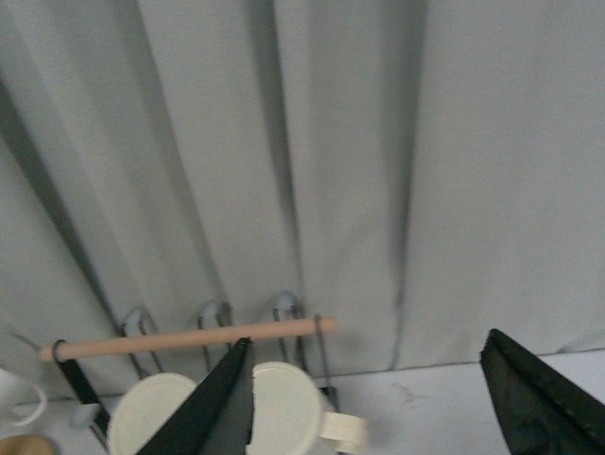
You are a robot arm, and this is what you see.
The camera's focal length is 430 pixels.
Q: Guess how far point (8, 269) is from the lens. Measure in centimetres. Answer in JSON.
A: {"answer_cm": 38.2}
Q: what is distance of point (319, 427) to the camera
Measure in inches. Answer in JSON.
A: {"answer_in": 11.5}
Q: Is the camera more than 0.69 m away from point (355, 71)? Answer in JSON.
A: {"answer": false}
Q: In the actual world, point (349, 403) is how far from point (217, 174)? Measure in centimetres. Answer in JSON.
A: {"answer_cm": 30.8}
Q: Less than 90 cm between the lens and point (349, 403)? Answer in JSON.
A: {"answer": true}
